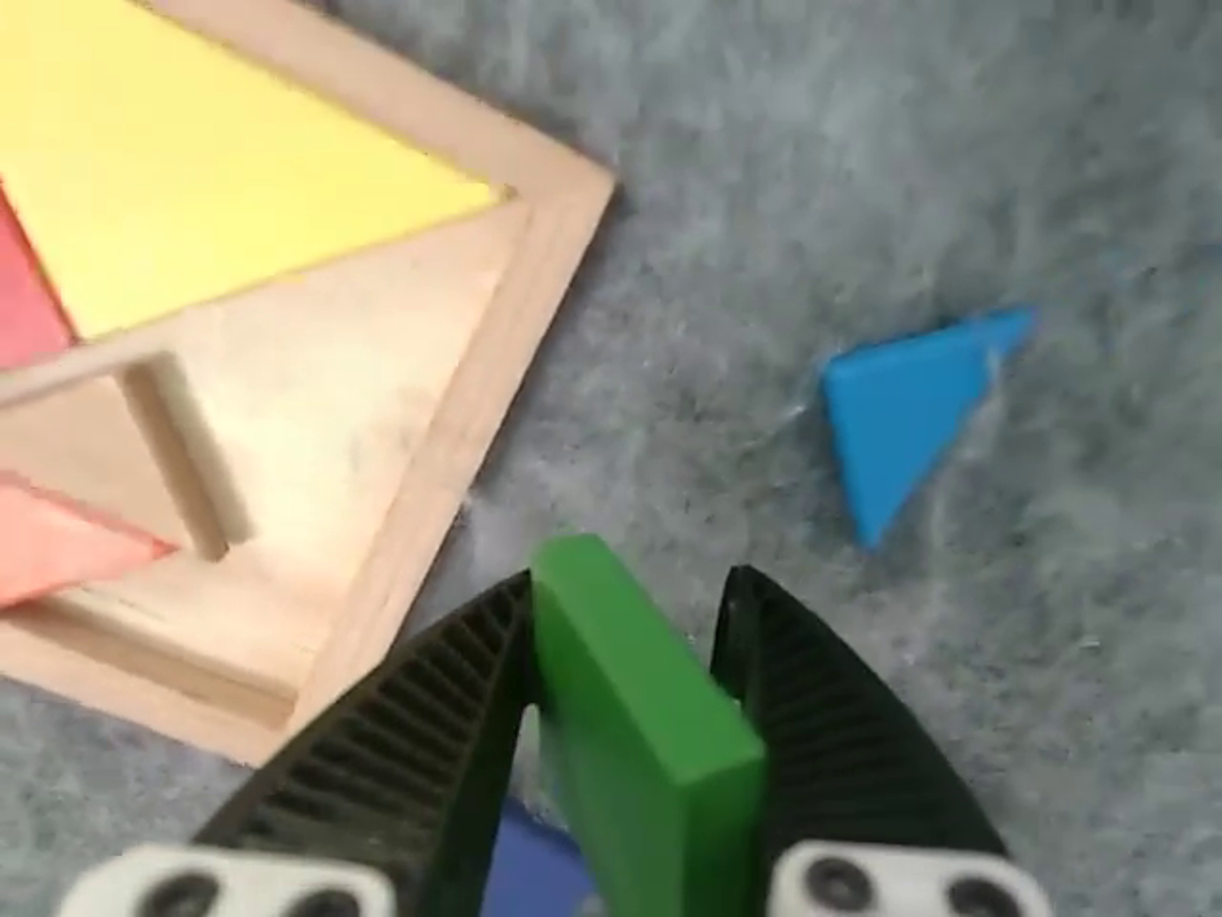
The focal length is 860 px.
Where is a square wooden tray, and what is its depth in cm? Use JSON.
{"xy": [226, 650], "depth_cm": 16.0}
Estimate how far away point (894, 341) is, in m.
0.151
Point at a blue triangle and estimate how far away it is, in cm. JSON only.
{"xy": [902, 396], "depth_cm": 14.8}
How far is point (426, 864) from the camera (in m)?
0.077
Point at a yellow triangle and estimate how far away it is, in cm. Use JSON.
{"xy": [176, 176], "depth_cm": 13.5}
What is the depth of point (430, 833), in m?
0.081
